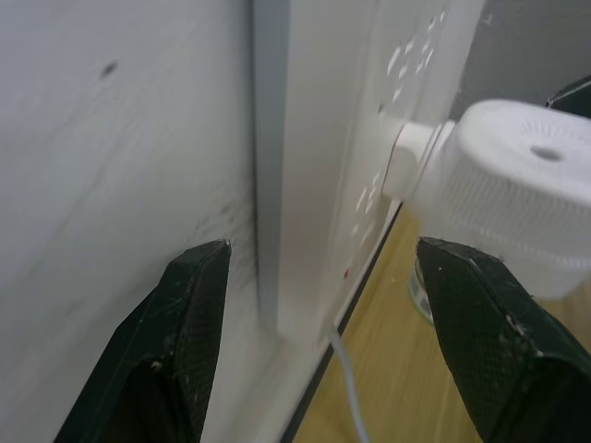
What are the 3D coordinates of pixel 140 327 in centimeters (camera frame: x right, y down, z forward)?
(-2.7, 1.9, 6.2)

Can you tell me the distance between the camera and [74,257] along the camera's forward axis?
71 millimetres

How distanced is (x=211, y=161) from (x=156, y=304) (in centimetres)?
3.9

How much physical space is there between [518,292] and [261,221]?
0.236 ft

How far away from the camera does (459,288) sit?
7.6cm

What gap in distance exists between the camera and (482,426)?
0.229 feet

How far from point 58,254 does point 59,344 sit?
0.86 inches

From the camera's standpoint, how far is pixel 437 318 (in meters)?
0.09

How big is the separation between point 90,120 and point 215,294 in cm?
4.2

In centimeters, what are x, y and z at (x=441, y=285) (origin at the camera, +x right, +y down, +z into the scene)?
(3.4, 1.5, 8.4)

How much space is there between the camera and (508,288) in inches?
2.66

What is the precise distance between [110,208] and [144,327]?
0.03 m

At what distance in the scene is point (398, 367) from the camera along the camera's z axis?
340 millimetres

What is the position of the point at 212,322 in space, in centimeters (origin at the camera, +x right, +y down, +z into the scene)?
(-1.8, 2.2, 7.6)

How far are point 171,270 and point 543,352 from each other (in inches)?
2.60

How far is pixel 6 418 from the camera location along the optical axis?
0.234 ft

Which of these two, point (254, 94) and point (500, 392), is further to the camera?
point (254, 94)

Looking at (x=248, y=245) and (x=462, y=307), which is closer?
(x=462, y=307)

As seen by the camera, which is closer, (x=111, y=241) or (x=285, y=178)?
(x=111, y=241)

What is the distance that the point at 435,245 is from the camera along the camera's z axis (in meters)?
0.09

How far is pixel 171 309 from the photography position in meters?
0.07
